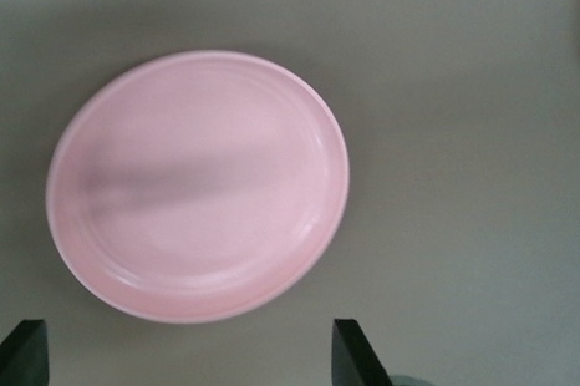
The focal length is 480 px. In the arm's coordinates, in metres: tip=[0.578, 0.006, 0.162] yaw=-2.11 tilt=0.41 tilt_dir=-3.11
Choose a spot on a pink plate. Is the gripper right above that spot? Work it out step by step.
Pink plate: pixel (197, 186)
Going straight down, the gripper lands at: (146, 141)
Offset right in the image ≈ 0.032 m
Offset up in the image ≈ -0.038 m
Image right, in the arm's axes = (cos(yaw), sin(yaw)) = (cos(-2.11), sin(-2.11)) = (-0.513, -0.858)
Image up, in the arm's axes = (-sin(yaw), cos(yaw)) = (0.858, -0.513)
Move = offset right * image right + offset up * image up = 0.032 * (-0.513, -0.858) + (-0.038) * (0.858, -0.513) = (-0.049, -0.008) m
Goal = tip + move = (0.578, 0.006) + (-0.049, -0.008) = (0.529, -0.002) m
Length of the move = sqrt((-0.049)^2 + (-0.008)^2) = 0.050 m
Lined up (within 0.02 m)? 0.050 >= 0.02, so no
